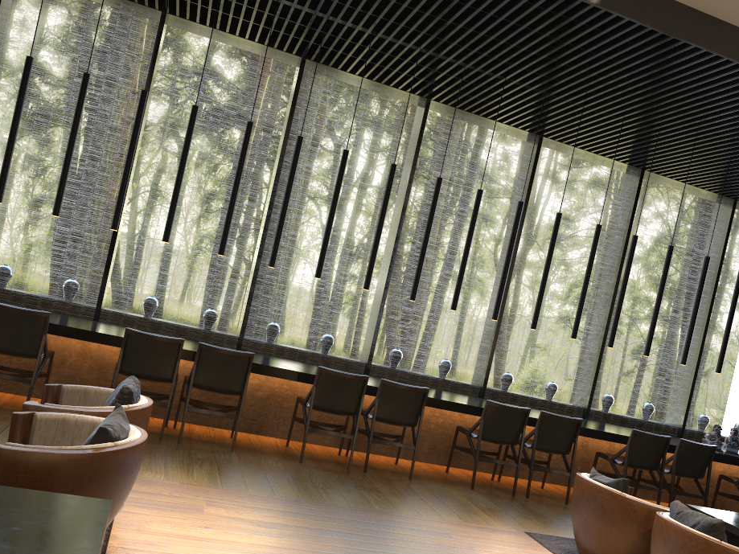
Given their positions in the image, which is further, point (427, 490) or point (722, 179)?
point (722, 179)

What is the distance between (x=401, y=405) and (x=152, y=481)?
2.44m

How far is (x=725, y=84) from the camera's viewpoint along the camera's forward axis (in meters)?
6.21

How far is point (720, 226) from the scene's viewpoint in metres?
9.56

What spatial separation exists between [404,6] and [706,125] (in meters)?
3.39

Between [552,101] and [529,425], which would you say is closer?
[529,425]

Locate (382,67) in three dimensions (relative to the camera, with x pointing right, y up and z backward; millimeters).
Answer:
(140, 2248, -7823)

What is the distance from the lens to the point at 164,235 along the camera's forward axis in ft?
21.3

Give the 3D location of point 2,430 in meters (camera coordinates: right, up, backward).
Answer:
(-2.54, -1.07, -4.93)

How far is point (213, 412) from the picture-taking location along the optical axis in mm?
5835

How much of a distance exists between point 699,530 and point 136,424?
3049 millimetres

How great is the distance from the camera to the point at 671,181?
935 centimetres

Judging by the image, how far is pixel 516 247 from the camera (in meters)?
8.70

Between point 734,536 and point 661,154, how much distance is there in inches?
188

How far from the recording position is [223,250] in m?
6.62

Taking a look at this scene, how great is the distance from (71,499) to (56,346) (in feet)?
14.0

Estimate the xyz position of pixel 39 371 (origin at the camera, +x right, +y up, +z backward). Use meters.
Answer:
(-2.56, -0.73, -5.54)

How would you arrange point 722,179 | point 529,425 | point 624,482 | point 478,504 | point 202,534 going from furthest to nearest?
point 722,179 > point 529,425 > point 478,504 > point 624,482 > point 202,534

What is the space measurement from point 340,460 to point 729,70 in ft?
15.3

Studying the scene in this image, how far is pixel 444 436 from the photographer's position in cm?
719

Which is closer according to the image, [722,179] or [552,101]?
[552,101]

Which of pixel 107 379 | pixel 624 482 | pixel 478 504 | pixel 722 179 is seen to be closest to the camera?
pixel 624 482

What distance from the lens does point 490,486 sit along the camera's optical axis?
21.8ft
